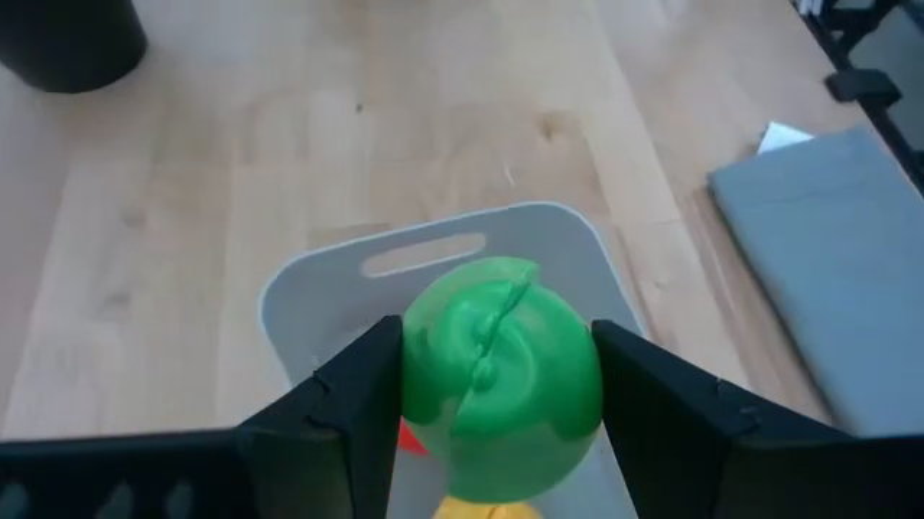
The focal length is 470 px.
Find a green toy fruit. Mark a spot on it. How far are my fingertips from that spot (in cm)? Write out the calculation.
Where the fingertips would meet: at (509, 345), depth ≈ 11.0 cm
Green toy fruit: at (501, 404), depth ≈ 8.1 cm
Ahead = object depth − fingertip depth = 8.1 − 11.0 = -2.9 cm
Right of the fingertips ≈ -0.4 cm
Down from the fingertips ≈ 0.5 cm
Total distance = √(ahead² + right² + down²) = √((-2.9)² + (-0.4)² + 0.5²) = 3.0 cm
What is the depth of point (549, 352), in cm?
8.4
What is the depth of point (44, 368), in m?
0.23
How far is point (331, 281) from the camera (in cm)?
20.2
